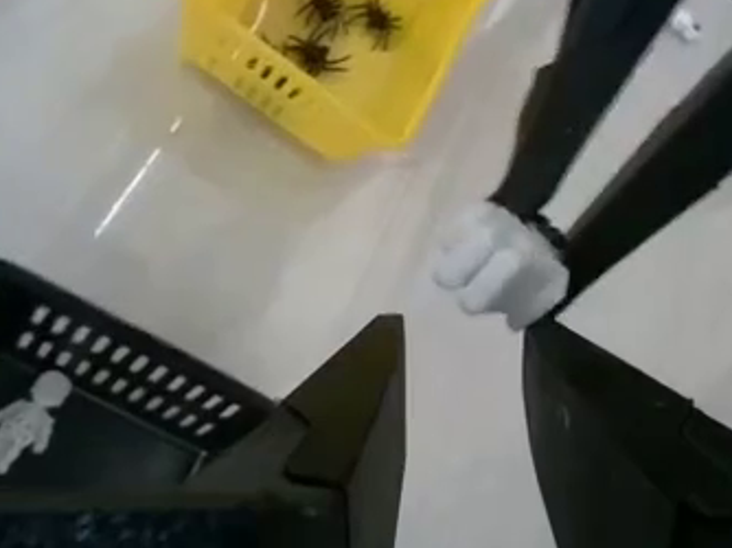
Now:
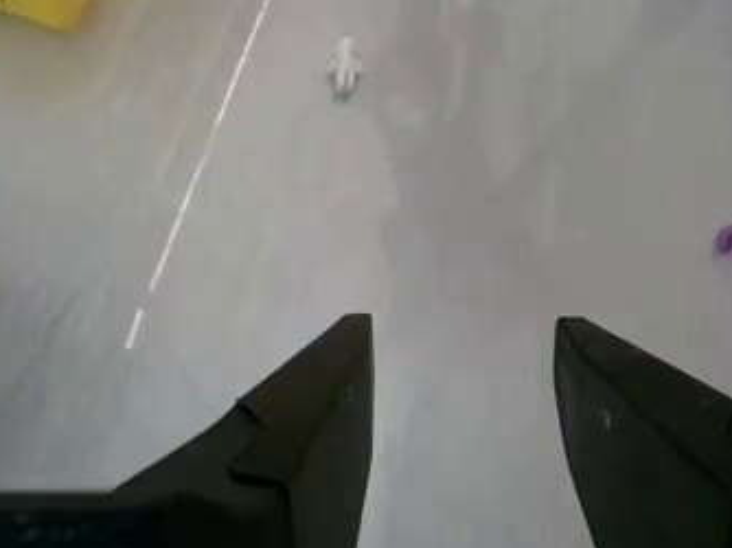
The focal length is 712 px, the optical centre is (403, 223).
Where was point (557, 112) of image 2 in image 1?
out of view
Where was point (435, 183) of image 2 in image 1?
hidden
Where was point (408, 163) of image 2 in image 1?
hidden
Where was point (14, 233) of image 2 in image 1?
hidden
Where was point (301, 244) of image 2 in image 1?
[520, 464]
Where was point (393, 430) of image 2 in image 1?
out of view
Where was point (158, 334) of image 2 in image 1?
out of view
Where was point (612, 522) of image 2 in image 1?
on the gripper
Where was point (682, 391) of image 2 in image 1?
on the gripper
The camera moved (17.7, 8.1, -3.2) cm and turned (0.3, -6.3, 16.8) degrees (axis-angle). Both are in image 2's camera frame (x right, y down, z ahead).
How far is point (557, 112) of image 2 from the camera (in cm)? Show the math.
Match in image 1: out of view, so can't triangulate
Estimated depth ≈ 45.8 cm
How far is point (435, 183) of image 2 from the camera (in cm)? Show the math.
Match in image 1: hidden, so can't triangulate
Estimated depth ≈ 40.5 cm
